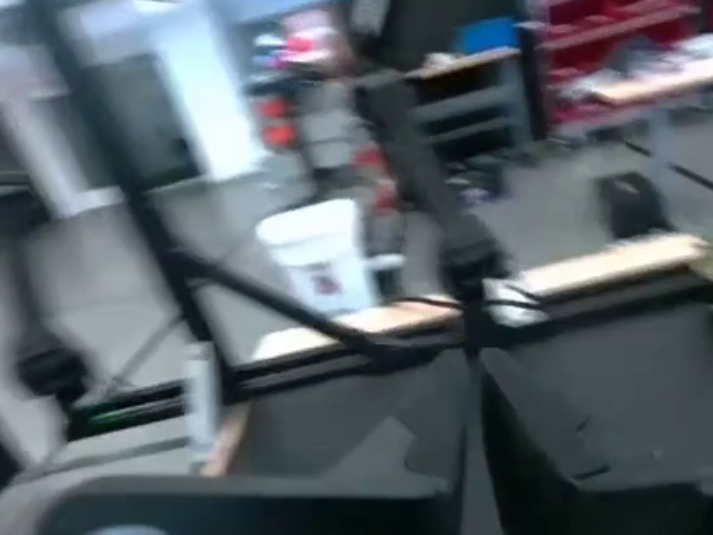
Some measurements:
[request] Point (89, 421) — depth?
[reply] 0.800 m
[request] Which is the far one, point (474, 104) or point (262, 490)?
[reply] Point (474, 104)
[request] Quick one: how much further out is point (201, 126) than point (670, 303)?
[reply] 4.456 m
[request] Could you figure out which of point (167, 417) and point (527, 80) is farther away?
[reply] Point (527, 80)
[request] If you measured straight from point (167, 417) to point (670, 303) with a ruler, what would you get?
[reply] 0.713 m
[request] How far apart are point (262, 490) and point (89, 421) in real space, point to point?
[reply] 0.878 m
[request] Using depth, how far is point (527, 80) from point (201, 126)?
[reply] 2.979 m
